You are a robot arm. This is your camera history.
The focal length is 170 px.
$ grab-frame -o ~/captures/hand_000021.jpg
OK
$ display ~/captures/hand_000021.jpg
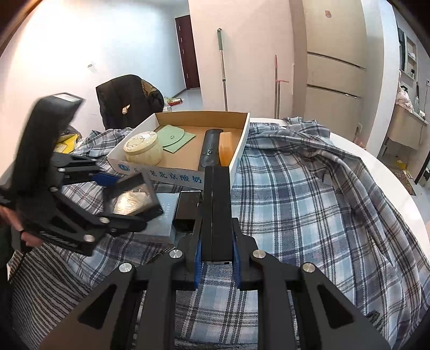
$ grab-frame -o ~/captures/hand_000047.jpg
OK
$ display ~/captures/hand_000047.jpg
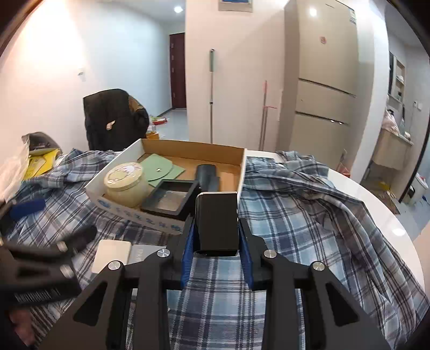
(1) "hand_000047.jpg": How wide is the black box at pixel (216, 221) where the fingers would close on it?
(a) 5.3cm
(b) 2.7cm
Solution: b
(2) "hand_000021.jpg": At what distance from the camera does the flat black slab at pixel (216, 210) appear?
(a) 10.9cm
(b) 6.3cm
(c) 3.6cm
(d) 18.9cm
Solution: a
